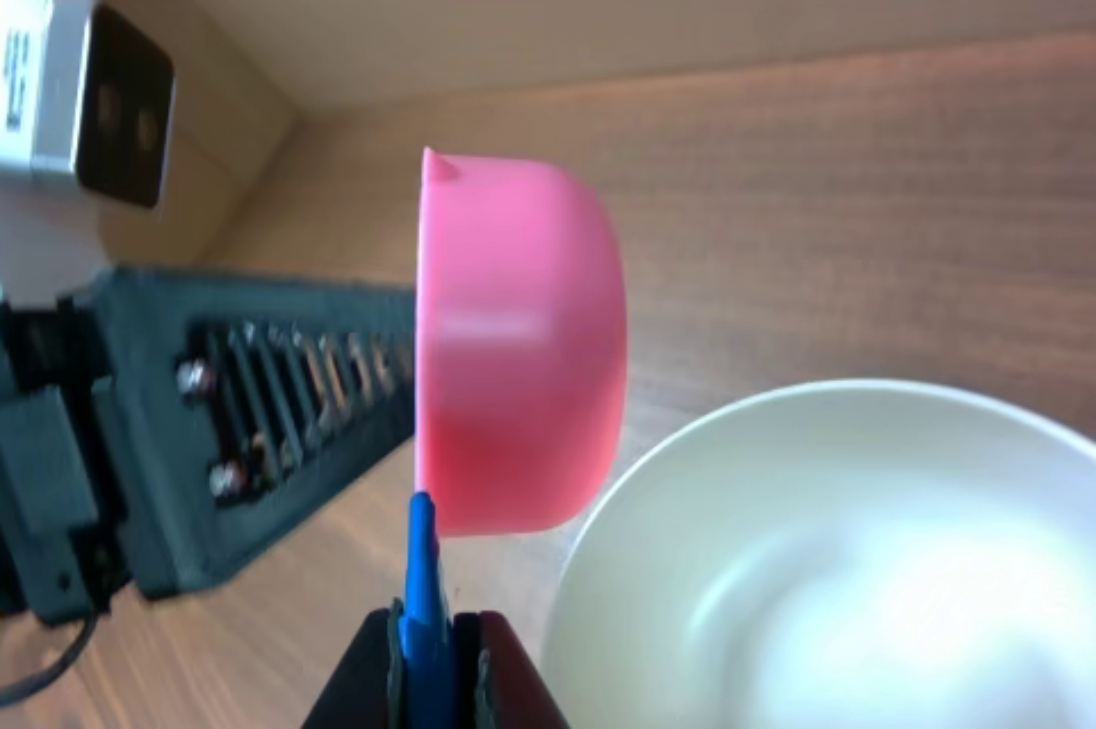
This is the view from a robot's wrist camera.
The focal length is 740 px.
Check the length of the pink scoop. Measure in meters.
about 0.061 m
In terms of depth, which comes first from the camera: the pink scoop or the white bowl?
the pink scoop
